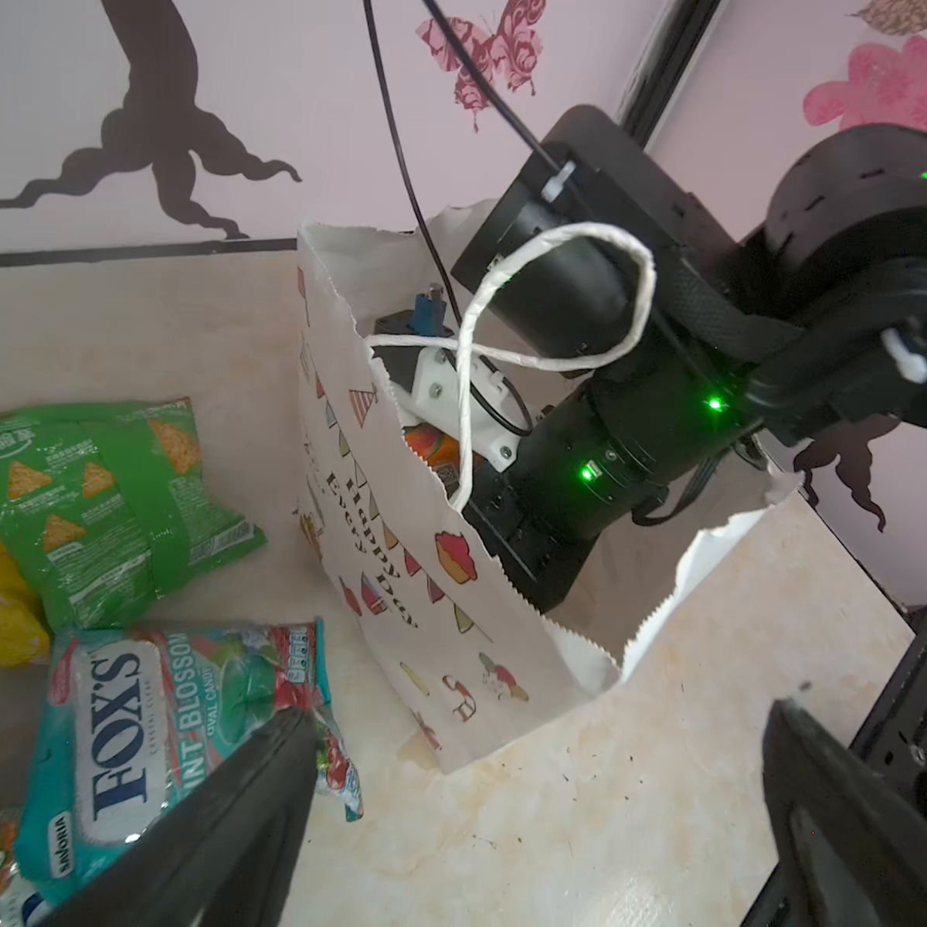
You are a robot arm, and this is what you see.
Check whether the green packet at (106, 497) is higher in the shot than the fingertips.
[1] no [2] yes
[2]
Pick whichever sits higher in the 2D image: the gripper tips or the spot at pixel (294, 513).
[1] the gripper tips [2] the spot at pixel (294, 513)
[2]
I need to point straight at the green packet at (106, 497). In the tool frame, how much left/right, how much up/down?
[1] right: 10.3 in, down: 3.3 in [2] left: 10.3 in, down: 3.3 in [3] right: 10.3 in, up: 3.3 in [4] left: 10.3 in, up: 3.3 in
[2]
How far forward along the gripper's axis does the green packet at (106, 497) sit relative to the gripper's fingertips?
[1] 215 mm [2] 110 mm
[1]
